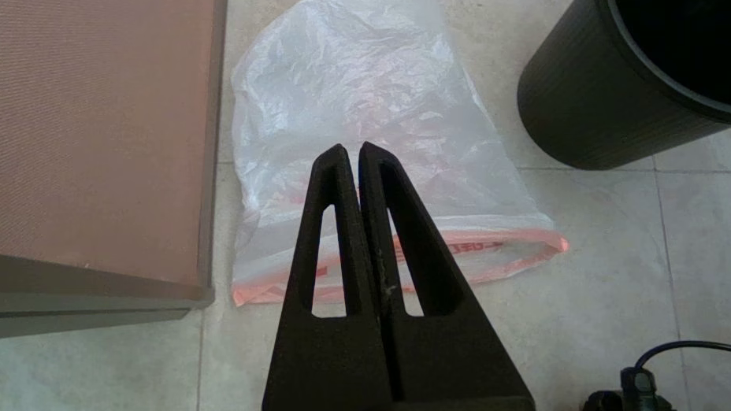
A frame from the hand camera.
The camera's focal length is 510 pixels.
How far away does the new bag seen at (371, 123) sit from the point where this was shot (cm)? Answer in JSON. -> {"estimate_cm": 71}
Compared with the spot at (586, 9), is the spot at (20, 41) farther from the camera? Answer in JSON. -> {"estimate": false}
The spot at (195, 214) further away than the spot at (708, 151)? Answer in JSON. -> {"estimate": false}
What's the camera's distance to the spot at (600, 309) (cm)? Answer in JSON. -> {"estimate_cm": 70}
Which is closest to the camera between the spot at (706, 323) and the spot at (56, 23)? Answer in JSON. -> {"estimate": "spot at (56, 23)"}
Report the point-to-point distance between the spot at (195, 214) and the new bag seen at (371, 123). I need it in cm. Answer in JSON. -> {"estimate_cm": 27}
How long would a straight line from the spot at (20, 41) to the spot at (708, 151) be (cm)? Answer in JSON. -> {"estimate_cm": 83}
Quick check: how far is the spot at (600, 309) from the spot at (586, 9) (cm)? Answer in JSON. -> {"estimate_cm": 39}
